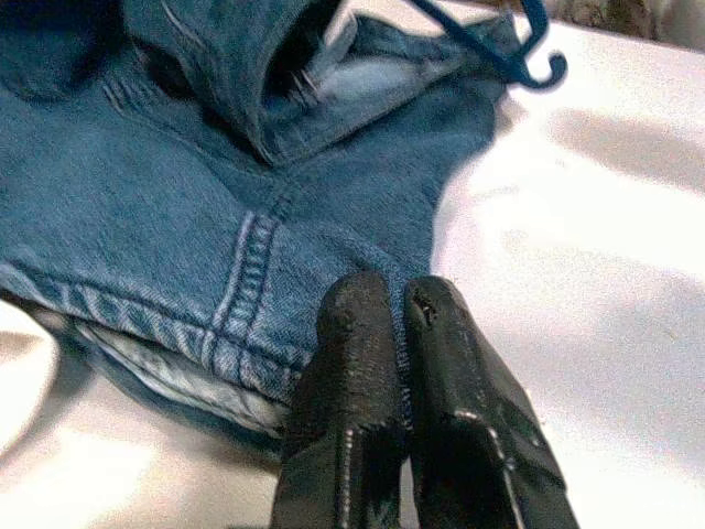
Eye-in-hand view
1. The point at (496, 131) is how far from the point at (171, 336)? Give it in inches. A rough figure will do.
Roughly 8 inches.
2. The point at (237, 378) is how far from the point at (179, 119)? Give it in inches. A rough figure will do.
Roughly 6 inches.
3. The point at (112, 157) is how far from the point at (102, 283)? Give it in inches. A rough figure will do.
Roughly 2 inches.
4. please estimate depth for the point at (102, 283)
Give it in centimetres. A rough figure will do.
Roughly 11 centimetres.
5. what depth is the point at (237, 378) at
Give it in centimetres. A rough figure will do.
Roughly 10 centimetres.
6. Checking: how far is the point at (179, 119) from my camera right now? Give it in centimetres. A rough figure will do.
Roughly 20 centimetres.
